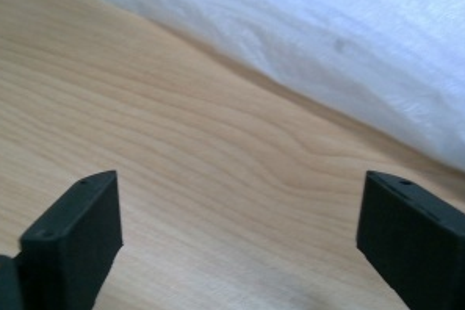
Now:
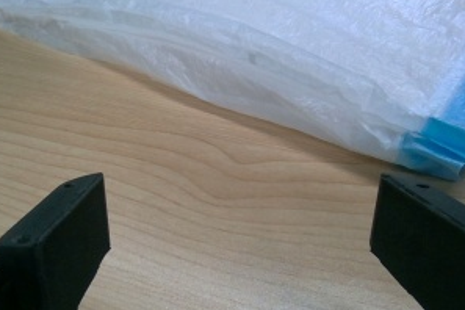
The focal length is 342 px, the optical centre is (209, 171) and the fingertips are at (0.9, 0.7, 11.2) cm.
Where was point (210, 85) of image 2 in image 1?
[287, 66]
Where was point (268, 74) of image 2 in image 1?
[356, 65]
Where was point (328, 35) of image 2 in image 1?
[410, 35]
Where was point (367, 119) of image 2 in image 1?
out of view
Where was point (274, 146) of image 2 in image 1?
[348, 141]
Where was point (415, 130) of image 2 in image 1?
out of view
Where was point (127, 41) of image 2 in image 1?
[197, 6]
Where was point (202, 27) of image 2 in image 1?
[287, 3]
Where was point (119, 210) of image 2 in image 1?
[182, 180]
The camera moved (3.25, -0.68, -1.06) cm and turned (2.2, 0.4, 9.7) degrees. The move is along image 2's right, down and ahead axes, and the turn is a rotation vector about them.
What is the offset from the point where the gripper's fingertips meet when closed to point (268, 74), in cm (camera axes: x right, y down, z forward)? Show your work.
Match in image 1: (356, 65)
Lens distortion: small
Corrected for the turn = (356, 65) rotated by (-2.2, -0.4, -9.7) degrees = (333, 57)
Shift in x = 333 - 268 = 65 px
Pixels from centre = 333 - 209 = 124 px
Depth = (focal length · move right - pixels from centre · move ahead) / shift = (342 · 3.25 - 124 · (-1.06)) / 65 = (1111.5 - (-131.44)) / 65 = 1242.94 / 65 = 19.1 cm
Right of the camera = (x - centre x) · depth / focal length = (268 - 209) · 19.1 / 342 = 3.3 cm
Down from the camera = (y - centre y) · depth / focal length = (74 - 171) · 19.1 / 342 = -5.4 cm
From the fingertips = (right, down, depth) - fingertips = (3.3, -5.4, 19.1) - (0.9, 0.7, 11.2) = (2.4, -6.1, 7.9) cm
Would the fingertips close on that exact spot? no
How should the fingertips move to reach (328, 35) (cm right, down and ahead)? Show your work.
Match in image 1: (410, 35)
Lens distortion: small
Corrected for the turn = (410, 35) rotated by (-2.2, -0.4, -9.7) degrees = (379, 20)
Shift in x = 379 - 328 = 51 px
Pixels from centre = 379 - 209 = 170 px
Depth = (focal length · move right - pixels from centre · move ahead) / shift = (342 · 3.25 - 170 · (-1.06)) / 51 = (1111.5 - (-180.2)) / 51 = 1291.7 / 51 = 25.3 cm
Right of the camera ≈ 8.9 cm
Down from the camera ≈ -10.2 cm
From the fingertips = (right, down, depth) - fingertips = (8.9, -10.2, 25.3) - (0.9, 0.7, 11.2) = (8.0, -10.9, 14.1) cm
Would the fingertips close on that exact spot? no
